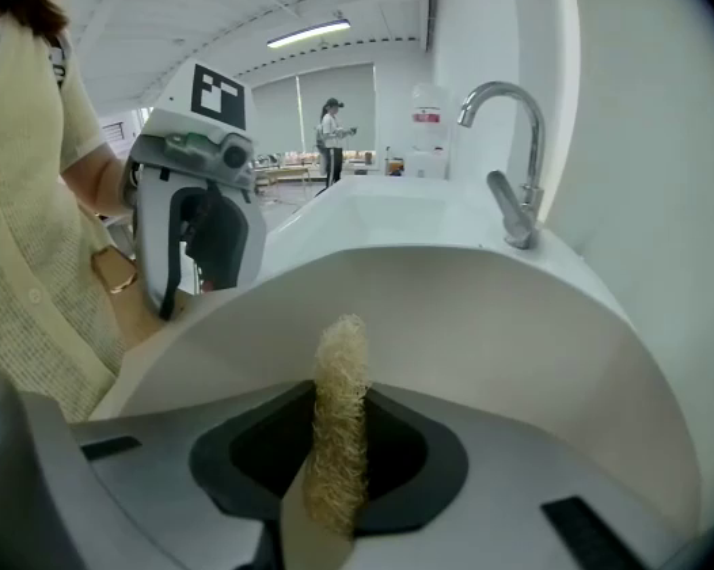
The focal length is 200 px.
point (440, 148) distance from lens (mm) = 1268
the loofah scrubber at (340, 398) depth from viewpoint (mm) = 94
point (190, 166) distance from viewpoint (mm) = 103
